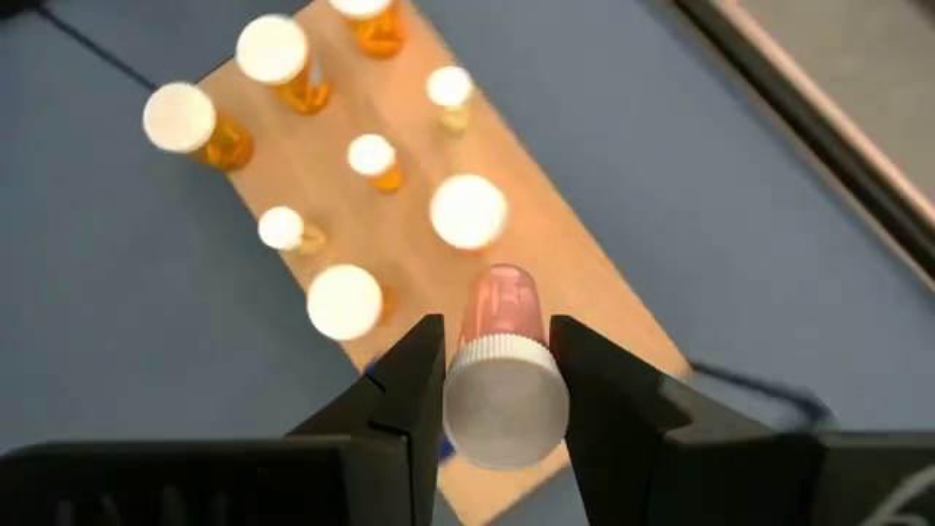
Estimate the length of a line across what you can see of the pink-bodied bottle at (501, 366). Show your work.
Physical size ≈ 1.9 cm
Edge pixels: (450, 366), (555, 366)
Apparent size = 555 - 450 = 105 px
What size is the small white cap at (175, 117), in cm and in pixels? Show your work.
Physical size ≈ 4.7 cm
Edge pixels: (143, 117), (215, 117)
Apparent size = 215 - 143 = 72 px
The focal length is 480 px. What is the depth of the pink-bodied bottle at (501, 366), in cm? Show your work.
Depth = focal length × physical size / apparent size = 480 × 1.9 / 105 = 8.7 cm
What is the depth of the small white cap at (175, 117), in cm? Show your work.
Depth = focal length × physical size / apparent size = 480 × 4.7 / 72 = 31.3 cm
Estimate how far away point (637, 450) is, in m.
0.067
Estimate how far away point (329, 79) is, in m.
0.378
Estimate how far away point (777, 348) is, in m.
0.377
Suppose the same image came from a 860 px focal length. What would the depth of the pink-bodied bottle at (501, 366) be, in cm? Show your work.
Depth = focal length × physical size / apparent size = 860 × 1.9 / 105 = 15.6 cm
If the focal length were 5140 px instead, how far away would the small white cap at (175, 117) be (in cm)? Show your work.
Depth = focal length × physical size / apparent size = 5140 × 4.7 / 72 = 335.5 cm
